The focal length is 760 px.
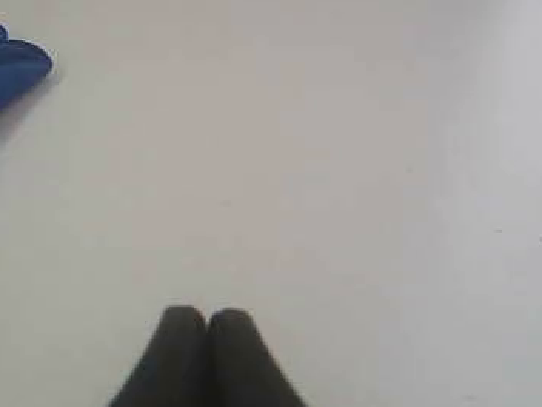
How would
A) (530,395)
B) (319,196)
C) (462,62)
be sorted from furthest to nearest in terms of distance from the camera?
(462,62) → (319,196) → (530,395)

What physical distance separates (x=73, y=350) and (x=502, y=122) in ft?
0.974

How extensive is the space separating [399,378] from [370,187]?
0.126 m

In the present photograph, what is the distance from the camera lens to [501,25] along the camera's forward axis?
586mm

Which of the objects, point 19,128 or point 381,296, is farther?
point 19,128

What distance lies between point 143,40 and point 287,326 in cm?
27.0

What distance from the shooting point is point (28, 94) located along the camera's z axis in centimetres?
45.5

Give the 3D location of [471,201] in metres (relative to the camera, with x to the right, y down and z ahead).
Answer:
(0.105, -0.002, 0.411)

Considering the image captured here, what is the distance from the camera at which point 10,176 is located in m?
0.392

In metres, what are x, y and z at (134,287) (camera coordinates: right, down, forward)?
(-0.061, 0.038, 0.339)

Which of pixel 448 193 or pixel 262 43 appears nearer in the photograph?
pixel 448 193

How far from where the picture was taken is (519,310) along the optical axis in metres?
0.351

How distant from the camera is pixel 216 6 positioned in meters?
0.578

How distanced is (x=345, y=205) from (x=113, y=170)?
0.125 meters

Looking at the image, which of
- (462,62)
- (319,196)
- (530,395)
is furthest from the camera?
(462,62)

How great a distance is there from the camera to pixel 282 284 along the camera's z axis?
1.151 ft

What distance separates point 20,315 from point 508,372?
203 mm

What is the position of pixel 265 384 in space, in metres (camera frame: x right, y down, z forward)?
(-0.001, 0.022, 0.093)

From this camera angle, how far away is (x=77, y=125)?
17.08 inches

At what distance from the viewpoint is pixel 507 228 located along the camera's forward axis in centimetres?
39.5

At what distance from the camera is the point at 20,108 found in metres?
0.443

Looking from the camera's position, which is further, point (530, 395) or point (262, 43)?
point (262, 43)

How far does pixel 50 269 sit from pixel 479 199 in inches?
8.81
